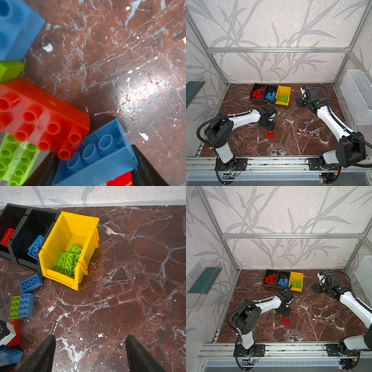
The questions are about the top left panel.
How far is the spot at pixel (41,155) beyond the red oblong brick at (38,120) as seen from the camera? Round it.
4 cm
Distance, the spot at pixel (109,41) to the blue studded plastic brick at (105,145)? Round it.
7 cm
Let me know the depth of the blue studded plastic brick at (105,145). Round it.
8 cm
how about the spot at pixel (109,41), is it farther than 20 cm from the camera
no
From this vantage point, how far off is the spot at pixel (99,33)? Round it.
7 cm
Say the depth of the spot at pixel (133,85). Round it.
9 cm
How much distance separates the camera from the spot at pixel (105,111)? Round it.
9 cm
